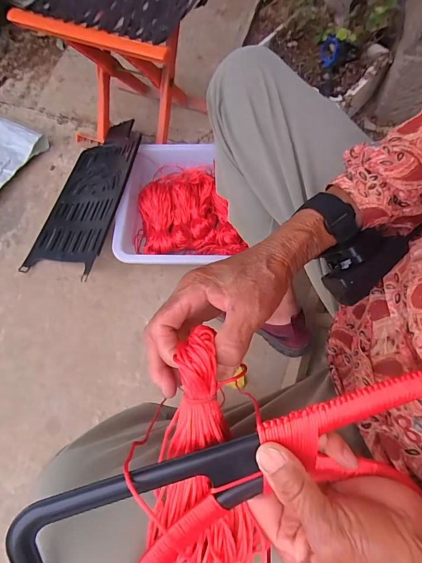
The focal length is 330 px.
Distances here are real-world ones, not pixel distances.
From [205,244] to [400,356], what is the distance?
1.798 feet

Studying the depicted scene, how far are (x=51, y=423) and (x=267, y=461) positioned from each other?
2.086ft

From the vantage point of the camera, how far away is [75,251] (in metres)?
0.745

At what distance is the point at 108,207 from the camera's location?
0.754 metres

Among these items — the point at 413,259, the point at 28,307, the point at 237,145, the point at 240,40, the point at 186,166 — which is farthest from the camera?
the point at 240,40

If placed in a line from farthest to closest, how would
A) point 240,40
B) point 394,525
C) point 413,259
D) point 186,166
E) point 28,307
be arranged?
point 240,40 > point 186,166 > point 28,307 > point 413,259 > point 394,525

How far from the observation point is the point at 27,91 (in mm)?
1026

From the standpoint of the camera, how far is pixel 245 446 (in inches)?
8.45

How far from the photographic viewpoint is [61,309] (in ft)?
2.471

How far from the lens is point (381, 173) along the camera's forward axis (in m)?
0.277

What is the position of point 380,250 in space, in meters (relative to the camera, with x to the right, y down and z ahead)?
(0.141, -0.026, 0.275)

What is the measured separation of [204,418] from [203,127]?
0.891 meters

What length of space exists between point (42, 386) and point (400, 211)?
0.732m

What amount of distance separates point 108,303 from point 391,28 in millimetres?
969

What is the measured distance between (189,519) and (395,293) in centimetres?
23.9

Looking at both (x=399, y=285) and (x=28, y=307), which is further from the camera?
(x=28, y=307)

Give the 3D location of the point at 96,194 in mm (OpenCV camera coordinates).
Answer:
(-278, -211, 801)

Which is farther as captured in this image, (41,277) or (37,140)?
(37,140)

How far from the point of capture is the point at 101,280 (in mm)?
764

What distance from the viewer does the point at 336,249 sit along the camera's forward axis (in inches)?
10.99

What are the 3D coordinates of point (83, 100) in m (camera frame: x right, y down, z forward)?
(-0.395, -0.558, 1.017)

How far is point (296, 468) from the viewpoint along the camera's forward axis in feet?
0.660

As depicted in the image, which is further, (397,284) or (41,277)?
(41,277)
